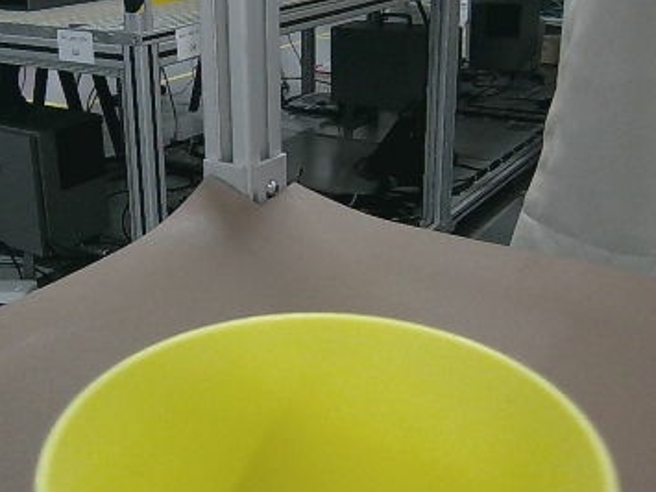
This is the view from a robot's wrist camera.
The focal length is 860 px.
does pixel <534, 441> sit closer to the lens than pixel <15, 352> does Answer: Yes
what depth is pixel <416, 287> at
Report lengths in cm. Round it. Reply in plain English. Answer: The photo places pixel <416, 287> at a depth of 38 cm.
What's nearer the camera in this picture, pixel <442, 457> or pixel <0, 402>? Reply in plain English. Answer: Measured from the camera, the closer of pixel <442, 457> and pixel <0, 402> is pixel <442, 457>.
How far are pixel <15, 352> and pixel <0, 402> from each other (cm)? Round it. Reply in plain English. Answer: The distance from pixel <15, 352> to pixel <0, 402> is 3 cm.
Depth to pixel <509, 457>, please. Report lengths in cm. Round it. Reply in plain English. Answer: The distance from the camera to pixel <509, 457> is 15 cm.
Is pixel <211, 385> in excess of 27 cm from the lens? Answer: No
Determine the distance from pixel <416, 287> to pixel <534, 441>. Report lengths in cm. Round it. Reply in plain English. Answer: The Euclidean distance from pixel <416, 287> to pixel <534, 441> measures 24 cm.
